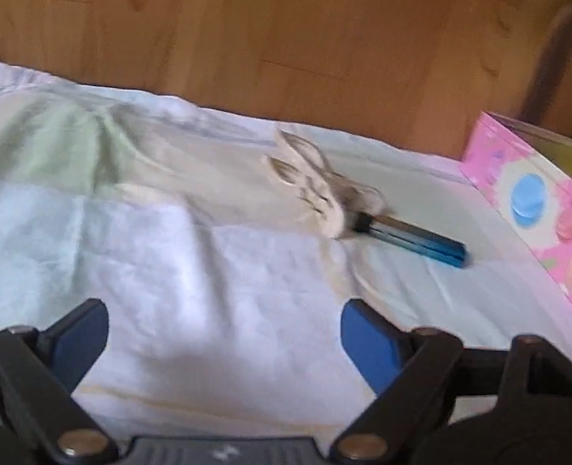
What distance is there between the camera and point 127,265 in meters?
0.21

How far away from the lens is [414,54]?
45.5 cm

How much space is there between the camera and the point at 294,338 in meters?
0.20

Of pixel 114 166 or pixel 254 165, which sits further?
pixel 254 165

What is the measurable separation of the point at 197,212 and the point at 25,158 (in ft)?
0.38

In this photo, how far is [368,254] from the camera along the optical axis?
281mm

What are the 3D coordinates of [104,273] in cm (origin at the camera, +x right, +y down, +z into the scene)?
(-8.0, 1.9, 19.9)

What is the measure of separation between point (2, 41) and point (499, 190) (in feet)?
1.69

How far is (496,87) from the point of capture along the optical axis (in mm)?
487

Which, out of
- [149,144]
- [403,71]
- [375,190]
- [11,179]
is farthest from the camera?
[403,71]

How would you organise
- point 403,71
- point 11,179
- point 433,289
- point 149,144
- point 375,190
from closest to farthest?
point 11,179, point 433,289, point 149,144, point 375,190, point 403,71

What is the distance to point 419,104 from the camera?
48.7 cm

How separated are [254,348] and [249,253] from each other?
0.228 feet

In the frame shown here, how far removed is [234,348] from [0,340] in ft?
0.36

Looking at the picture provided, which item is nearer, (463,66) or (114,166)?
(114,166)

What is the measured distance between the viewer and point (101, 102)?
36.6 cm

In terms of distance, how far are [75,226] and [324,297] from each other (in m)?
0.13

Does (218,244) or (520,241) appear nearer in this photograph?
(218,244)

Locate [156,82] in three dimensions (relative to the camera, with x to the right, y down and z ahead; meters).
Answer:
(-0.125, -0.147, 0.436)

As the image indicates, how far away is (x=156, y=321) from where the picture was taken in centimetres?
18.4

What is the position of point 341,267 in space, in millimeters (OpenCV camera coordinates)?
(31, 19, 260)

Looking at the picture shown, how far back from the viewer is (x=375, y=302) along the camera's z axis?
0.24 m

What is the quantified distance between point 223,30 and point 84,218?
0.27 metres
